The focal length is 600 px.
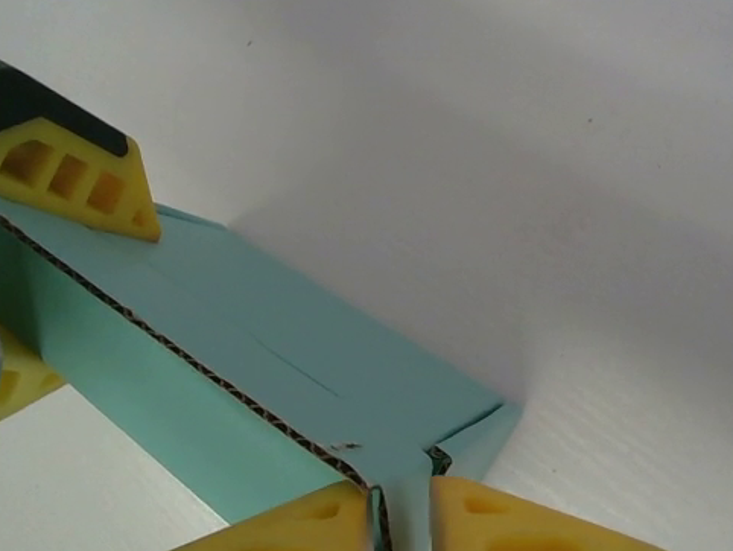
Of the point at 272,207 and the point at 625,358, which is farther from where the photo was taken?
the point at 272,207

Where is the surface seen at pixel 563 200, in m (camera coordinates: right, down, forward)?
(0.073, -0.028, 0.218)

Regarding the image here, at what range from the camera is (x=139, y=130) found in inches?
11.60

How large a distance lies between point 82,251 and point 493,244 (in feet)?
0.47

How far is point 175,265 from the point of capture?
16.4 cm

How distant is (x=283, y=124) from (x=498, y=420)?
0.525 feet

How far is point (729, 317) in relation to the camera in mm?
191

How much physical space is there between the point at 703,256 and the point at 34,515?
297 mm

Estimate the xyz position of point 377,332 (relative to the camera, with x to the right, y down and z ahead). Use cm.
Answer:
(0.4, 2.1, 21.4)

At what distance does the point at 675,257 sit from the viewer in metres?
0.20

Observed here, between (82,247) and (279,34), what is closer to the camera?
(82,247)

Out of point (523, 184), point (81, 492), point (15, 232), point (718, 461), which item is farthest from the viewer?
point (81, 492)

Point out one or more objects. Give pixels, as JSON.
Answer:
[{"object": "box", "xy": [253, 344]}]

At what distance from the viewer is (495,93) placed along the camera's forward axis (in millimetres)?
235

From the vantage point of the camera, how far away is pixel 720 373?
18.9 centimetres

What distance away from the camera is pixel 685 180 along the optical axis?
0.20m

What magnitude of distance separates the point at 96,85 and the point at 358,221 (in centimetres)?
16.8

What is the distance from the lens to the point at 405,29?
0.837ft
